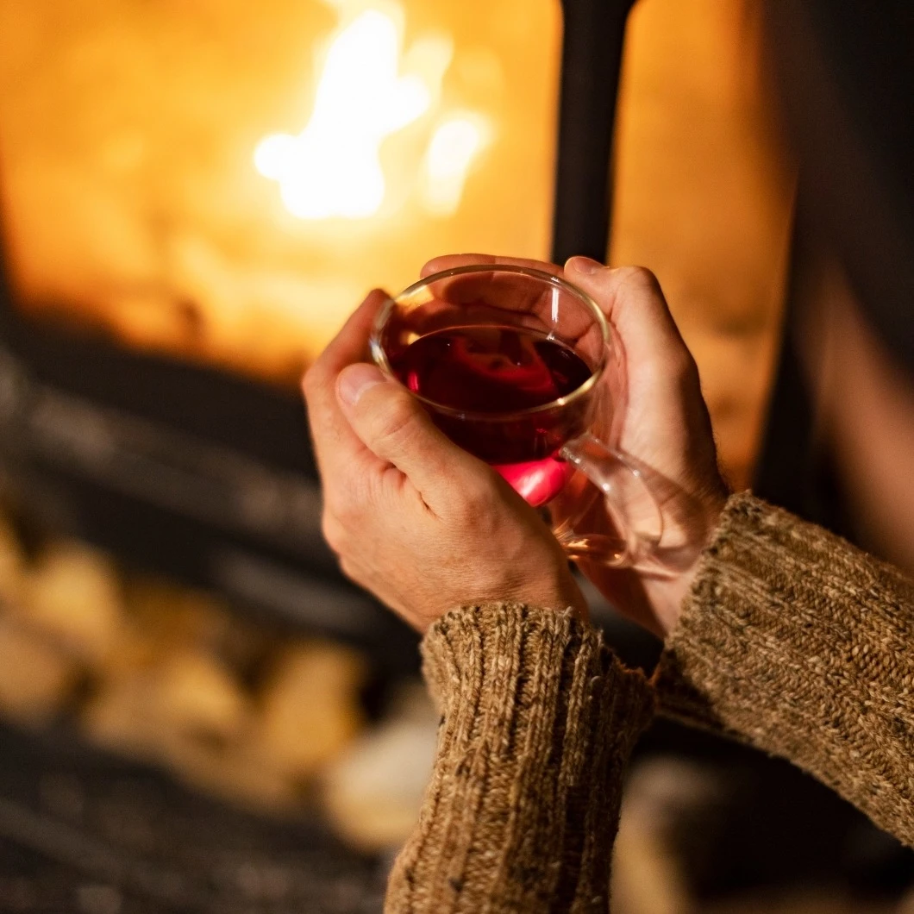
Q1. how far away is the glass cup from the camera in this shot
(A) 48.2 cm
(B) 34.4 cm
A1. (A)

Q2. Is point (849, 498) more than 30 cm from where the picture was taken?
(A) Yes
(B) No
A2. (A)

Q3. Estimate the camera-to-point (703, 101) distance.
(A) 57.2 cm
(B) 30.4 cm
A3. (A)

